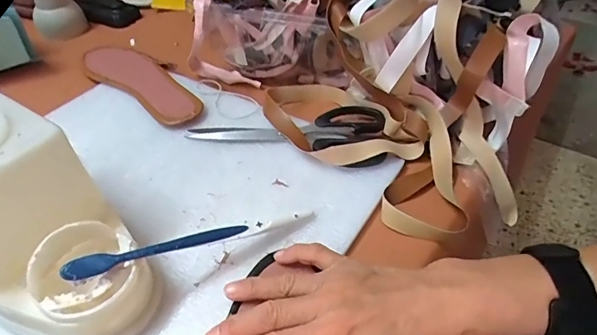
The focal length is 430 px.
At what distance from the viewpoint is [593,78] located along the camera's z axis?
1417 mm

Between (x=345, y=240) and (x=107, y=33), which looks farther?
(x=107, y=33)

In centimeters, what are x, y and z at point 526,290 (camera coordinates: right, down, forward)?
(14.1, 7.6, 26.4)

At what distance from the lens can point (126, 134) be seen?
0.45 meters

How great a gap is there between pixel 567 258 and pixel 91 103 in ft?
1.58

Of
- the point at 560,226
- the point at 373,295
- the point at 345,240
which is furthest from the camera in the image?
the point at 560,226

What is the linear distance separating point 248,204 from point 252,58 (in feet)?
0.66

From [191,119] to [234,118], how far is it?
45 millimetres

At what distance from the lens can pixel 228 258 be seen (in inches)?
13.44

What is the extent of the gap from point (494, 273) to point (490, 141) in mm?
178

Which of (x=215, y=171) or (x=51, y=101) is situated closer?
(x=215, y=171)

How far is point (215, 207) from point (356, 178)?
13.3cm

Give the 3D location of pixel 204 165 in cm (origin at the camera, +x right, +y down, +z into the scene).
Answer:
(-9.2, -0.2, 42.1)

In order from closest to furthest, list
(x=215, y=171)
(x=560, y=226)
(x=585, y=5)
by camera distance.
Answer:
1. (x=215, y=171)
2. (x=560, y=226)
3. (x=585, y=5)

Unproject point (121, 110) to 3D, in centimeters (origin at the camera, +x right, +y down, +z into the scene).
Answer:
(-19.5, -6.3, 47.6)

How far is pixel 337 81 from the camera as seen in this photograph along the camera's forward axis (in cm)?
48.4

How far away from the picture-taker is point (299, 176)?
0.41 metres

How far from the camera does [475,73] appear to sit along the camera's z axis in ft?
1.23

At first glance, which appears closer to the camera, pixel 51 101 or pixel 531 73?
pixel 531 73

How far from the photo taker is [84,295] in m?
0.28

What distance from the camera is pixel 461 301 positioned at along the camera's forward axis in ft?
0.88

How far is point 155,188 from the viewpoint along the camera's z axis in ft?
1.31

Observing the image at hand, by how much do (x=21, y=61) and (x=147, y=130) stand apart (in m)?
0.22
